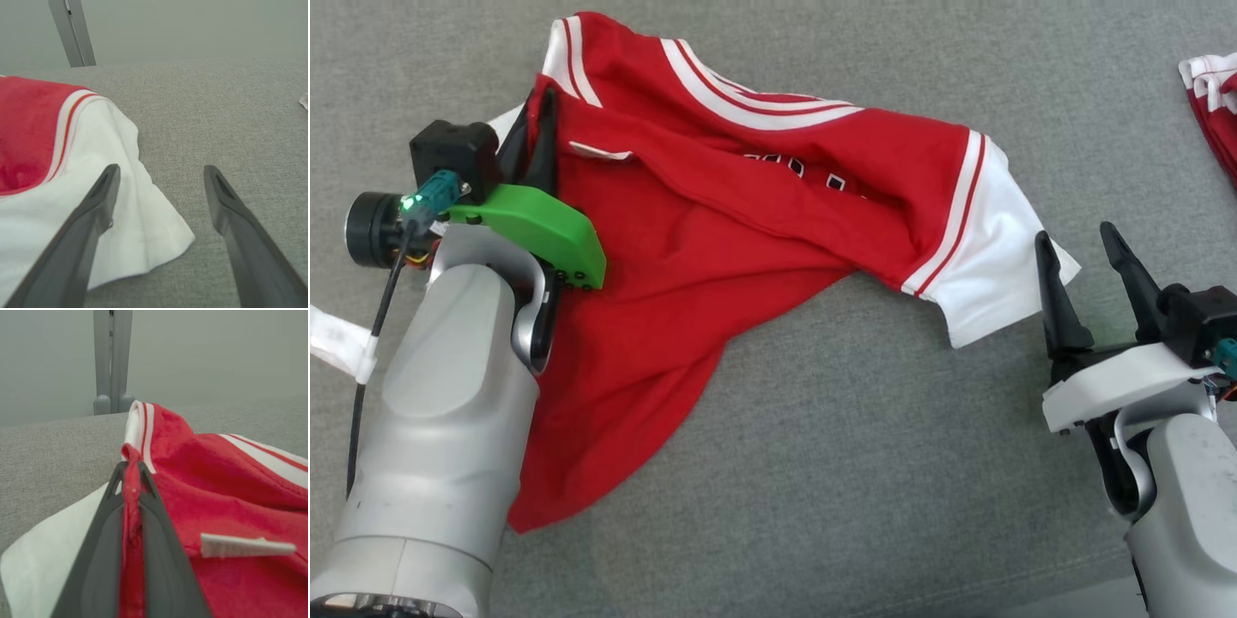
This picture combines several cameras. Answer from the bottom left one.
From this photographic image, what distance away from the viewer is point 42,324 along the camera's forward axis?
0.344 m

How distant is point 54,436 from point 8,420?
1.136ft

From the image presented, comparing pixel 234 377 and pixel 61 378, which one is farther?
pixel 234 377

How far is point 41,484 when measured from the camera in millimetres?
147

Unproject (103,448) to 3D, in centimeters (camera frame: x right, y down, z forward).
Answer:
(-4.6, -1.5, 18.7)

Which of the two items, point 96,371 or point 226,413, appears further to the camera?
point 96,371

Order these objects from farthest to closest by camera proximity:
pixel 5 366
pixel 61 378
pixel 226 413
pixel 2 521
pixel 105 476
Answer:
pixel 61 378
pixel 5 366
pixel 226 413
pixel 105 476
pixel 2 521

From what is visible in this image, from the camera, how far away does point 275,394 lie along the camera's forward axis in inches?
28.50

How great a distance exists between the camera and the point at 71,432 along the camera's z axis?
7.87 inches

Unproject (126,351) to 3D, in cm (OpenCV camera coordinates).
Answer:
(-5.8, -25.1, 44.7)

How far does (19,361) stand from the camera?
0.368 meters

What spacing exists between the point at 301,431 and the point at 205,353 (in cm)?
36.0

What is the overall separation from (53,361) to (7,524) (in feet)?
1.274

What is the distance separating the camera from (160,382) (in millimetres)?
538

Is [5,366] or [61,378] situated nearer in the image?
[5,366]

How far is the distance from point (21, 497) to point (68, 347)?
37.3cm

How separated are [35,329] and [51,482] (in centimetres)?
35.7

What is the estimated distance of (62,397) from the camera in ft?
1.487

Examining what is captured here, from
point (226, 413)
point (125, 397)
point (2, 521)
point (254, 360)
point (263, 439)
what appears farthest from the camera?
point (254, 360)

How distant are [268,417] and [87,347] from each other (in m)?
0.358

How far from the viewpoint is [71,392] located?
45.6 cm

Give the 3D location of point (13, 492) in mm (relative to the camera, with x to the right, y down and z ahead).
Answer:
(-100, 21, 138)

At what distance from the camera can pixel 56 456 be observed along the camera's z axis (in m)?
0.170
